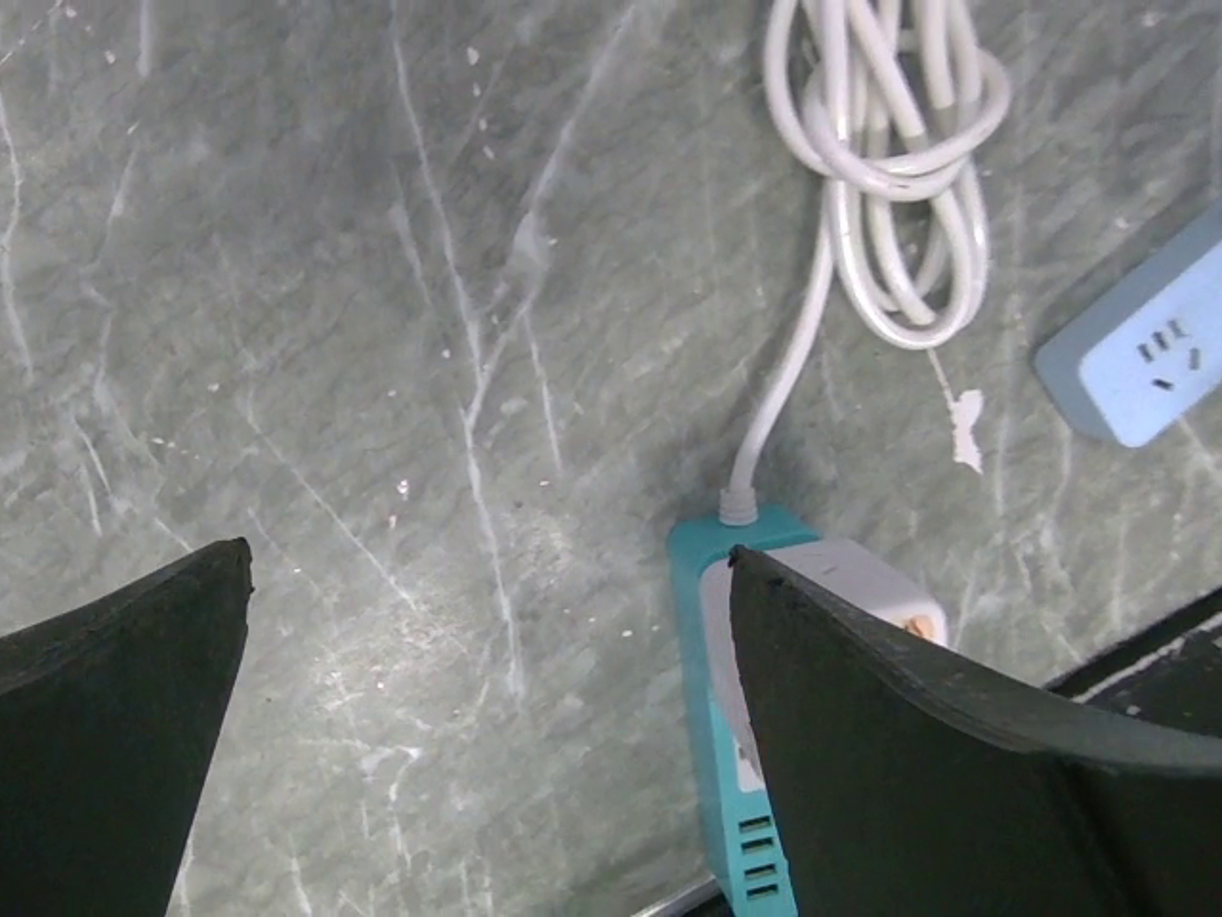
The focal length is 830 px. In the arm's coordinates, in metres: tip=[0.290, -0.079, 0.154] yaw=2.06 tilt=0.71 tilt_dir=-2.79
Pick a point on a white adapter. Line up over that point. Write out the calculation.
White adapter: pixel (835, 562)
Spot straight below the gripper: (456, 438)
Offset right in the image: about 0.115 m
Offset up in the image: about -0.032 m
Image right, in the arm's axes = (cos(yaw), sin(yaw)) = (cos(2.06), sin(2.06)) = (-0.470, 0.883)
Image up, in the arm's axes = (-sin(yaw), cos(yaw)) = (-0.883, -0.470)
Move = offset right * image right + offset up * image up = 0.115 * (-0.470, 0.883) + (-0.032) * (-0.883, -0.470) = (-0.026, 0.117) m
Target = tip + move = (0.290, -0.079) + (-0.026, 0.117) = (0.264, 0.038) m
Length of the move = sqrt((-0.026)^2 + 0.117^2) = 0.120 m
Lined up before moving (within 0.02 m)? 0.120 >= 0.02, so no
